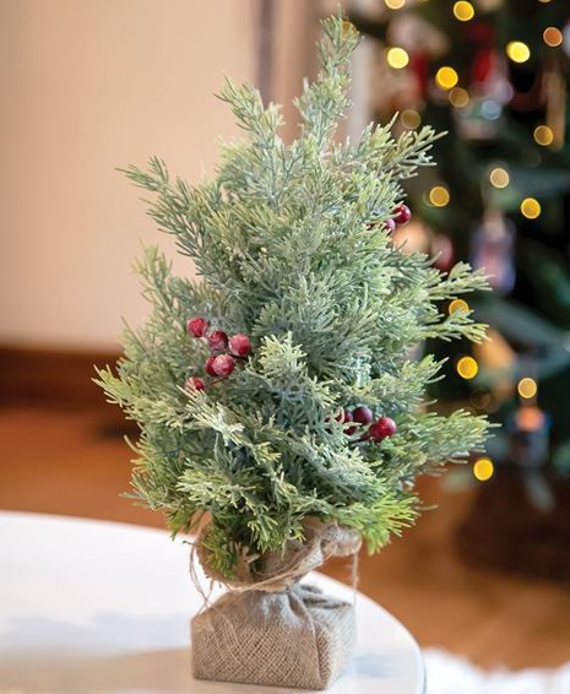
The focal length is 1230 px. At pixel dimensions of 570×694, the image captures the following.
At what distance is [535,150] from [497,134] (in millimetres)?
89

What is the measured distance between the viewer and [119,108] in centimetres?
383

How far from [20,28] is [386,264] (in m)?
3.29

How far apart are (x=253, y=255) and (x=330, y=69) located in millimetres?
140

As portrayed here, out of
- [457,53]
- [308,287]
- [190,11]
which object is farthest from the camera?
[190,11]

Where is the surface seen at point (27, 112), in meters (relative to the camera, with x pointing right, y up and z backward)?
(-0.83, 0.75, -3.95)

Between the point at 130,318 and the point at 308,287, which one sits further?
the point at 130,318

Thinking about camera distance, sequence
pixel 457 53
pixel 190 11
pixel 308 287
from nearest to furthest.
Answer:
1. pixel 308 287
2. pixel 457 53
3. pixel 190 11

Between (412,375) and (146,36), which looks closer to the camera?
(412,375)

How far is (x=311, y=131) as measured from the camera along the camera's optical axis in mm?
863

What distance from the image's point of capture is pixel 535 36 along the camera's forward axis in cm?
237

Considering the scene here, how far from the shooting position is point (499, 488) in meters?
2.68

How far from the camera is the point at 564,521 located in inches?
102

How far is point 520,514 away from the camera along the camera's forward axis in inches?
105

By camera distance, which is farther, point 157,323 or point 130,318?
point 130,318

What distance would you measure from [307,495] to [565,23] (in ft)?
5.78

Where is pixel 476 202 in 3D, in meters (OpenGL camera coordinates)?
(0.38, 0.29, -2.45)

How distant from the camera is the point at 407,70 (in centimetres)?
270

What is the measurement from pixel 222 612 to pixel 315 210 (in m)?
0.30

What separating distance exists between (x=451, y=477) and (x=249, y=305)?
1.49 meters

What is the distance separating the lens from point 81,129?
3.89 metres

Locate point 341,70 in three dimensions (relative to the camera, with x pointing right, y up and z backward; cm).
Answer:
(4, 20, -88)

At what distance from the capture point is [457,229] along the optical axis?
244cm
